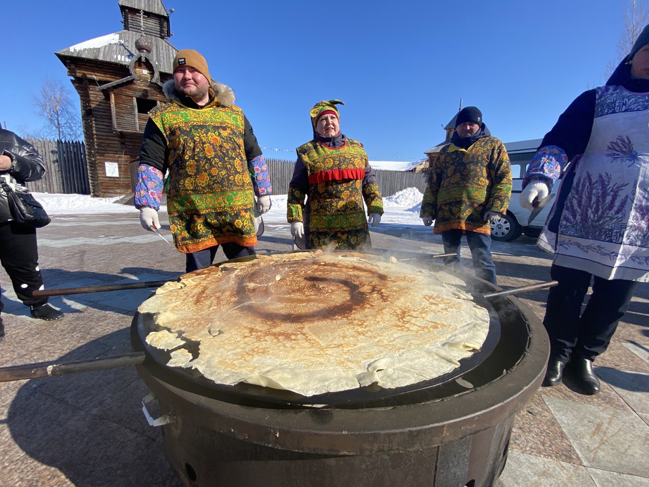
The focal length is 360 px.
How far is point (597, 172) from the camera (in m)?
1.849
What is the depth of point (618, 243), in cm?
177.7
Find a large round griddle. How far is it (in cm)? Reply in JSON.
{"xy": [292, 398], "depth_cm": 101.6}
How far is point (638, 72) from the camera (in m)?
1.747
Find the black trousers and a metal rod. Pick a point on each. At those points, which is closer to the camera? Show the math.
Black trousers: pixel (587, 322), depth: about 201.9 cm
Metal rod: pixel (98, 288), depth: about 155.4 cm
Depths: 155.4 < 201.9
Closer: metal rod
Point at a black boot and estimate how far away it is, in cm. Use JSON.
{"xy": [584, 376], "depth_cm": 200.9}
